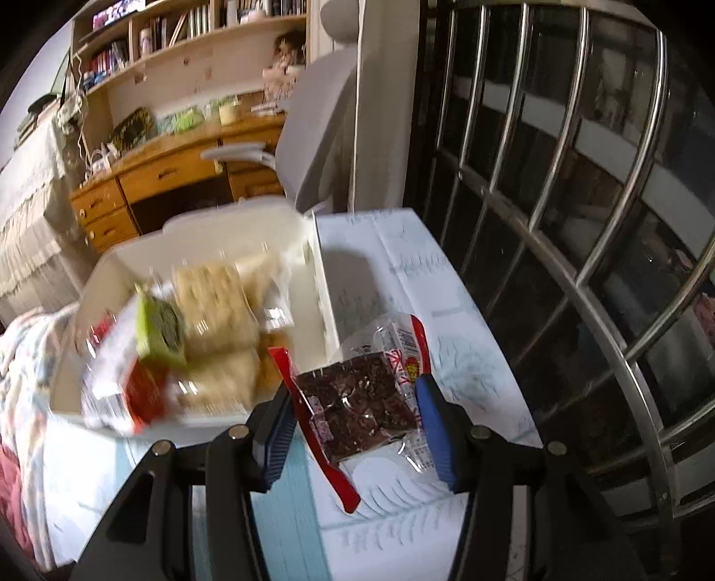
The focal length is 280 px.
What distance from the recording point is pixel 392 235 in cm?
41.8

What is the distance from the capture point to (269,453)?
6.7cm

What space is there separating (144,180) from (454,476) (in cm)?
125.8

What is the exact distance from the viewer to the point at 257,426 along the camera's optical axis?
0.255 ft

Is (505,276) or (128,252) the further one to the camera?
(505,276)

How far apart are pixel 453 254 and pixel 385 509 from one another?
1.806 ft

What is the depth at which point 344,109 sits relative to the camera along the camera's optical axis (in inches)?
15.17

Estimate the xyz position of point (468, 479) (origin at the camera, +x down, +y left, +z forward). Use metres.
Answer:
(0.046, -0.029, 0.058)

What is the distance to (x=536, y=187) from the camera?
31.5 centimetres

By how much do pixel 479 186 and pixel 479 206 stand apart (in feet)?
0.132

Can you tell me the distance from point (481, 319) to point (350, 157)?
399 millimetres

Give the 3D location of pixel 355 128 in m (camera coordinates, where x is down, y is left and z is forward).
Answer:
(-0.312, 0.006, 0.402)

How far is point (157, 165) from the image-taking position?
0.733 meters

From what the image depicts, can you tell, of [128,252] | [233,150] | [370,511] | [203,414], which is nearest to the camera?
[203,414]

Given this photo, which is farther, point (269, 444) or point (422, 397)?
point (422, 397)

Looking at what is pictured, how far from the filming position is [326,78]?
41.9 cm

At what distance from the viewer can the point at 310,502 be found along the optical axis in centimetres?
18.9

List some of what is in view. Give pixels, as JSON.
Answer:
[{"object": "white plastic bin", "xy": [321, 286]}]
